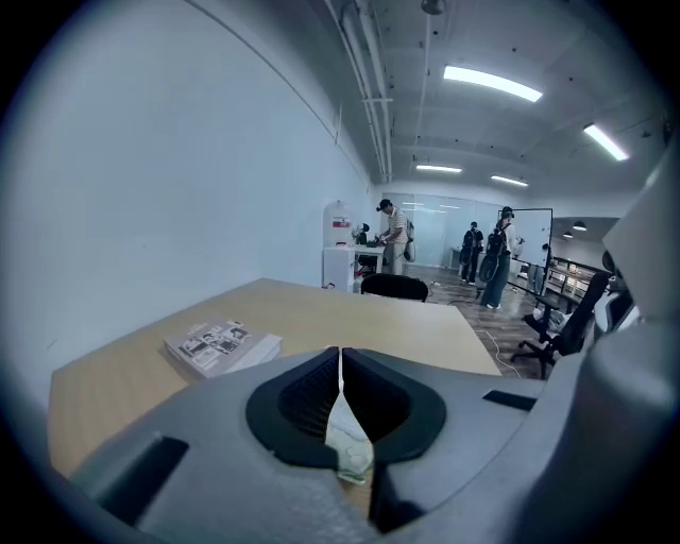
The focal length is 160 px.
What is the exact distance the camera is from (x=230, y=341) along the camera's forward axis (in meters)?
0.320

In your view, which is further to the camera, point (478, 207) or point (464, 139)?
point (478, 207)

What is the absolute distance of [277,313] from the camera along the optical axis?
21.08 inches

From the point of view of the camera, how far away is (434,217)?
427.9cm

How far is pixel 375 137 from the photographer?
240.3cm

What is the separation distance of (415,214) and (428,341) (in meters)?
4.843

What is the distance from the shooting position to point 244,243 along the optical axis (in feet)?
2.537

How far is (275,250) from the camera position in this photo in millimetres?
1026

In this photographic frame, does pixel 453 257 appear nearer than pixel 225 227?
No

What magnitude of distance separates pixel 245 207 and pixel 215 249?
0.276 metres

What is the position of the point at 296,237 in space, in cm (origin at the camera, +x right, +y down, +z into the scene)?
(-34.3, -25.1, 124.8)

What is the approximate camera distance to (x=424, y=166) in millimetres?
3653

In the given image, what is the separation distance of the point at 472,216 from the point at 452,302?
3370 mm

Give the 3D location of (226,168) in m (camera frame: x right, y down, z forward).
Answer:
(-0.524, -0.467, 0.583)

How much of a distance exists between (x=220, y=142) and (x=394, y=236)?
2841mm

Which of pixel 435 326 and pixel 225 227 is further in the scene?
pixel 225 227

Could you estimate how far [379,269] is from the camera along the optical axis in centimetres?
233.8

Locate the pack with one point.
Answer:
(350, 446)
